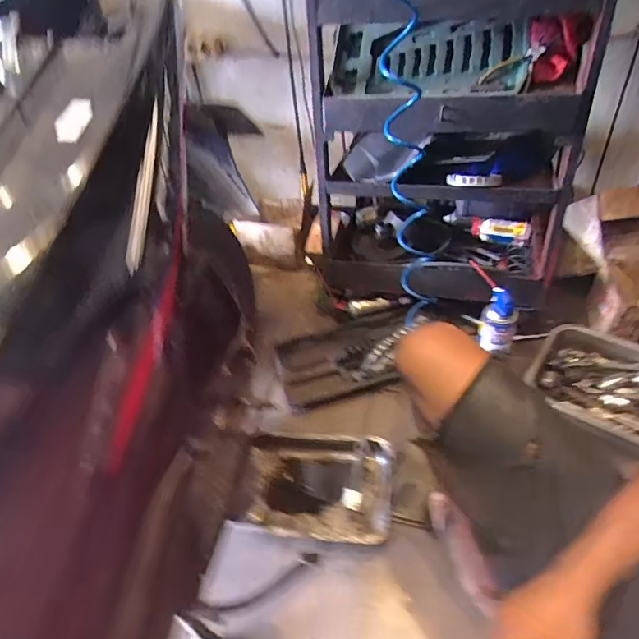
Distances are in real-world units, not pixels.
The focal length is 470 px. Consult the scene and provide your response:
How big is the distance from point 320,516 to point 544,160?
0.86m

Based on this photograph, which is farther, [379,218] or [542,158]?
[379,218]

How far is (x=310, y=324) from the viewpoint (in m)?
1.31

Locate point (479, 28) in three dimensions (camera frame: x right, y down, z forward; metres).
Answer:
(0.308, -0.562, 0.901)

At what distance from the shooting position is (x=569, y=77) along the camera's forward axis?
2.899 feet

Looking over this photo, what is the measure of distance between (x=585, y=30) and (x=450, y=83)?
0.25m

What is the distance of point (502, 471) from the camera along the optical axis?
1.730 ft

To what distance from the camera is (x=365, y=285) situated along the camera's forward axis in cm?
126.1

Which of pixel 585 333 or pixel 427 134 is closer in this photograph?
pixel 427 134

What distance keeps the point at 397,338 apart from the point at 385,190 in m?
0.35

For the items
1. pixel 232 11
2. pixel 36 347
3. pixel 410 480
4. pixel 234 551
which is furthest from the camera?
pixel 232 11

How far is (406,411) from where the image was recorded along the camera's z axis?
108.3 centimetres

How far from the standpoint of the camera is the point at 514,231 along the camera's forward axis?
1.28 metres

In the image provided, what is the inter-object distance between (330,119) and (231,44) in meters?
0.86

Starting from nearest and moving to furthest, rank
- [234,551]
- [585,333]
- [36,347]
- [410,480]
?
[36,347]
[234,551]
[410,480]
[585,333]

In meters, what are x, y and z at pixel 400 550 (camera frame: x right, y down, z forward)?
(0.143, 0.408, 0.824)

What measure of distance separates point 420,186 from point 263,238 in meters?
0.66

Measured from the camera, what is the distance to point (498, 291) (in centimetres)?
96.4

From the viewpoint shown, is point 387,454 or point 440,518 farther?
point 387,454

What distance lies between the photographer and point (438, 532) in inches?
32.68

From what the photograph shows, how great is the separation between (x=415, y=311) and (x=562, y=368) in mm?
366

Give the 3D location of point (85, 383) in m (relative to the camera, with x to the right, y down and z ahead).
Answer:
(-0.272, 0.074, 0.541)

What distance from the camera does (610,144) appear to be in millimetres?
1261
